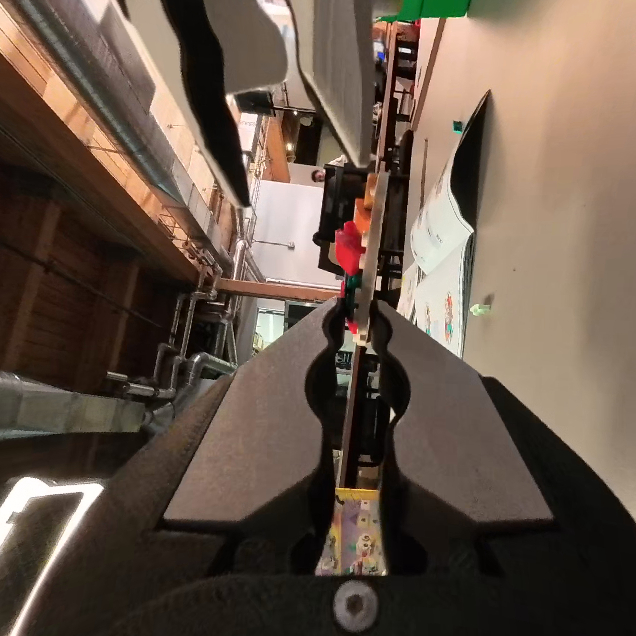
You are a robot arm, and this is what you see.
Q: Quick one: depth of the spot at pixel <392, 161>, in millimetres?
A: That's 2573 millimetres.
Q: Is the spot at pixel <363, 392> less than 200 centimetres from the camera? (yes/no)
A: no
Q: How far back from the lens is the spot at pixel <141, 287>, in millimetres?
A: 5047 millimetres from the camera.
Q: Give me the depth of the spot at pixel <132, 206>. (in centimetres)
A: About 387 centimetres.
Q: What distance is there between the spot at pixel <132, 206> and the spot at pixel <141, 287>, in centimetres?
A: I'd say 142 centimetres.
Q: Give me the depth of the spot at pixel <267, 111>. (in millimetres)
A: I'd estimate 3414 millimetres.
